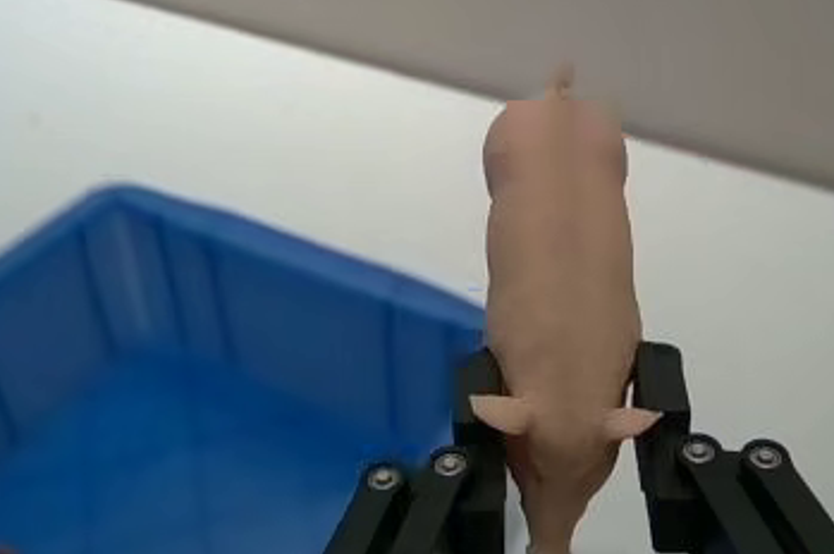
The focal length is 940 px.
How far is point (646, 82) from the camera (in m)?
0.51
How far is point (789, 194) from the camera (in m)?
0.49
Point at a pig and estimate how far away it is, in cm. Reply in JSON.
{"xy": [562, 311], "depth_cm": 15.5}
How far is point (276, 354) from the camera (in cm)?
34.0
